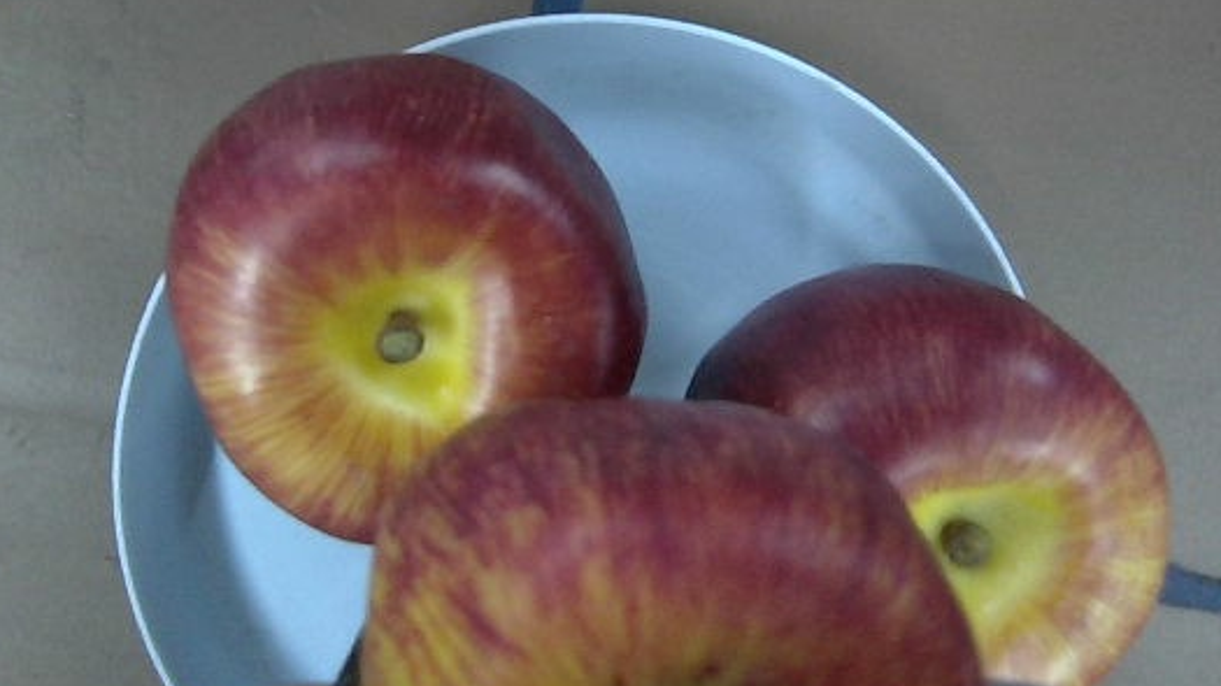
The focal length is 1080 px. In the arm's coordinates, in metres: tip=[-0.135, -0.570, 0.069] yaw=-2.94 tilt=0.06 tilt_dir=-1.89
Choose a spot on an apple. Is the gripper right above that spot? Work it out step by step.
Apple: at (401, 261)
Going straight down, the gripper lands at: (587, 490)
Error right in the picture ≈ -0.030 m
Error up in the picture ≈ 0.055 m
Picture right, in the arm's axes = (cos(yaw), sin(yaw)) = (cos(-2.94), sin(-2.94)) = (-0.980, -0.200)
Picture up, in the arm's axes = (-sin(yaw), cos(yaw)) = (0.200, -0.980)
Move = error right * picture right + error up * picture up = -0.030 * (-0.980, -0.200) + 0.055 * (0.200, -0.980) = (0.040, -0.048) m
Target = tip + move = (-0.135, -0.570) + (0.040, -0.048) = (-0.095, -0.618) m
Distance to move = sqrt(0.040^2 + (-0.048)^2) = 0.062 m
Lined up (within 0.02 m)? 0.062 >= 0.02, so no
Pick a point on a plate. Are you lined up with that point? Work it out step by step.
Plate: at (761, 180)
Going straight down, the gripper lands at: (587, 490)
Error right in the picture ≈ 0.036 m
Error up in the picture ≈ 0.065 m
Picture right, in the arm's axes = (cos(yaw), sin(yaw)) = (cos(-2.94), sin(-2.94)) = (-0.980, -0.200)
Picture up, in the arm's axes = (-sin(yaw), cos(yaw)) = (0.200, -0.980)
Move = error right * picture right + error up * picture up = 0.036 * (-0.980, -0.200) + 0.065 * (0.200, -0.980) = (-0.022, -0.071) m
Target = tip + move = (-0.135, -0.570) + (-0.022, -0.071) = (-0.157, -0.641) m
Distance to move = sqrt((-0.022)^2 + (-0.071)^2) = 0.074 m
Lined up (within 0.02 m)? 0.074 >= 0.02, so no
